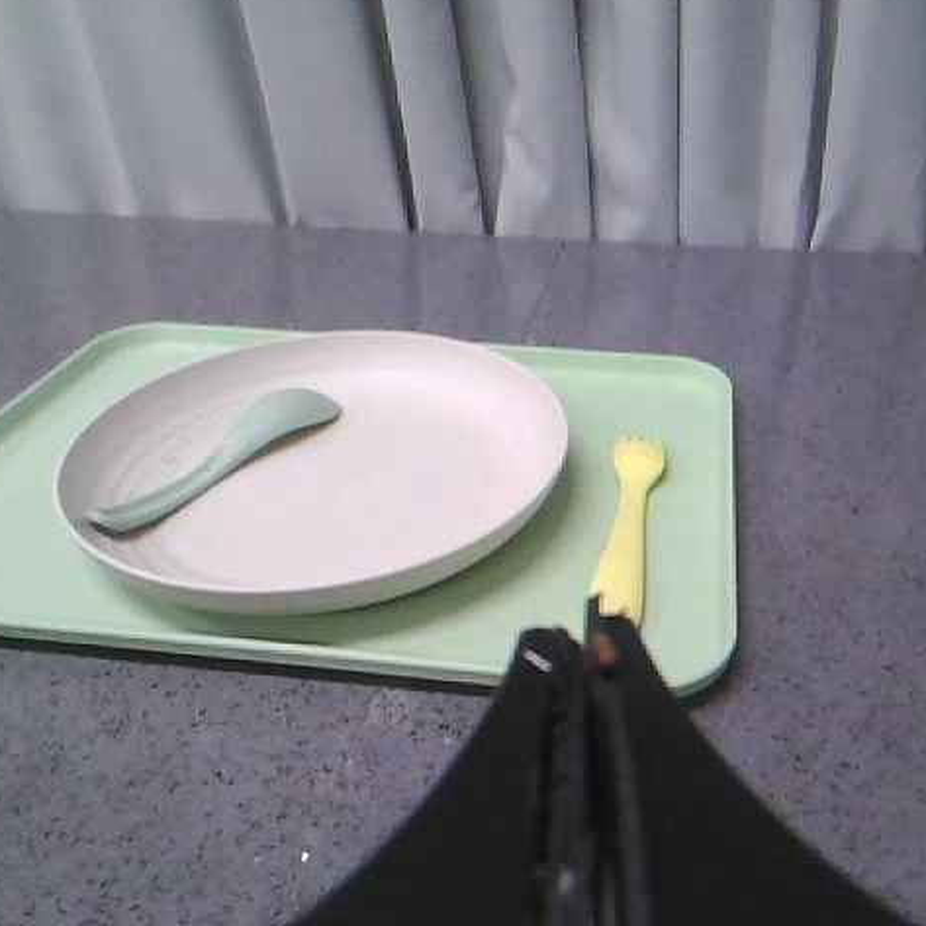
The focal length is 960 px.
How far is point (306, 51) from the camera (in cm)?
72.5
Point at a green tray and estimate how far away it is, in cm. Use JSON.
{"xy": [16, 578], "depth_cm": 39.9}
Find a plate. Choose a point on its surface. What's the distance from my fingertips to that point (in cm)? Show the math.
Where the fingertips would meet: at (586, 698), depth ≈ 11.7 cm
Plate: at (443, 451), depth ≈ 48.2 cm
Forward = object depth - fingertip depth = 48.2 - 11.7 = 36.5 cm
Right of the fingertips ≈ -6.2 cm
Down from the fingertips ≈ -2.3 cm
Total distance = √(forward² + right² + down²) = √(36.5² + (-6.2)² + (-2.3)²) = 37.1 cm
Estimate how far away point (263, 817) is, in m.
0.30
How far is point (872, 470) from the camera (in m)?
0.47
